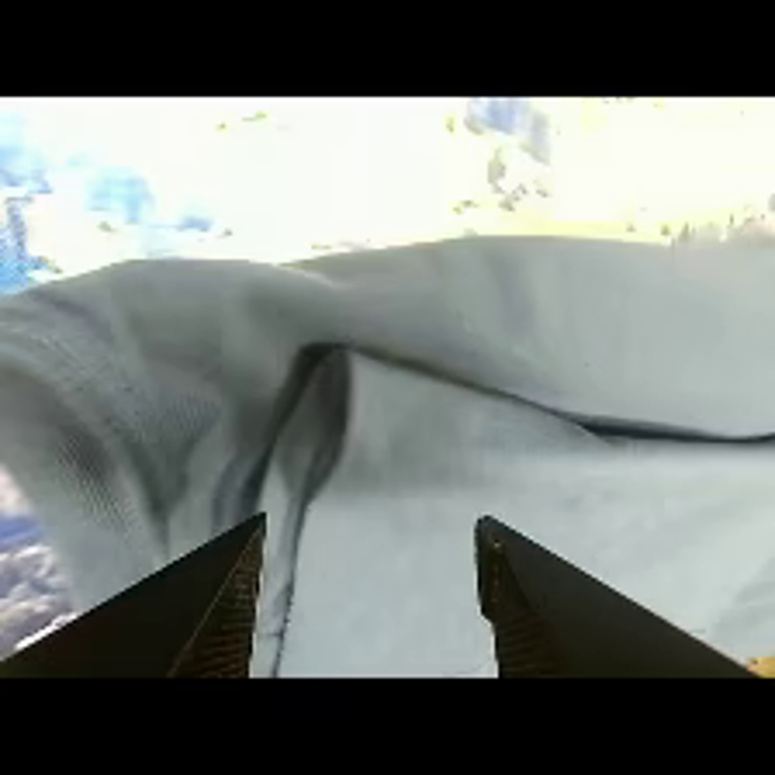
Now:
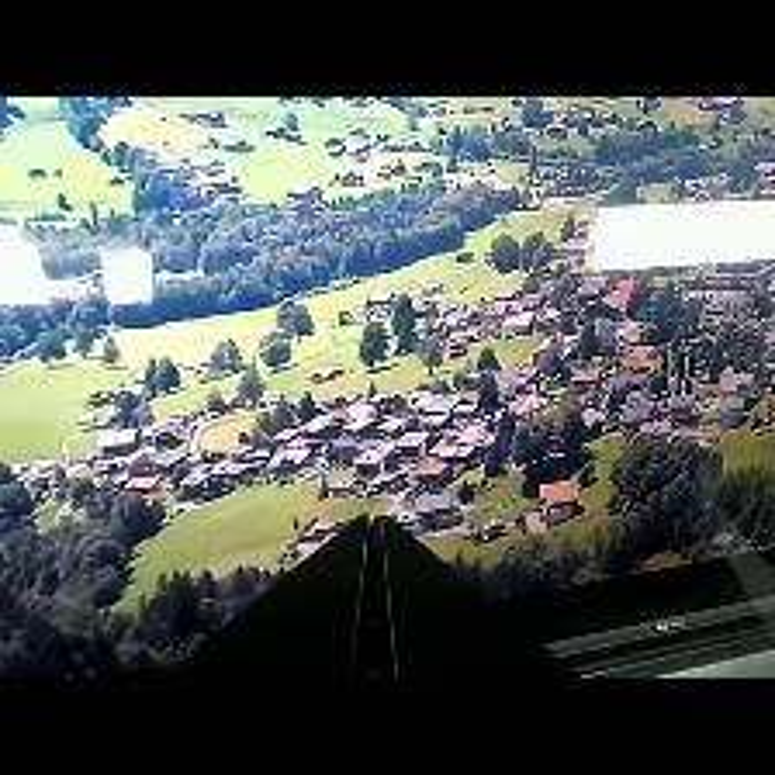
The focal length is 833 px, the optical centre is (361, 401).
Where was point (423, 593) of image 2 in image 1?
on the gripper
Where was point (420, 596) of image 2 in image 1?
on the gripper
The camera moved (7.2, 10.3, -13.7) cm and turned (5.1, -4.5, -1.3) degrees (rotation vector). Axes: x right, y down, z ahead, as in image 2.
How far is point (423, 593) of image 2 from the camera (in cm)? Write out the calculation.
In image 1: it moves with the camera, so can't triangulate
Estimated depth ~ 12.2 cm
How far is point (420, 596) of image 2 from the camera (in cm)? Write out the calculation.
In image 1: it moves with the camera, so can't triangulate
Estimated depth ~ 12.2 cm
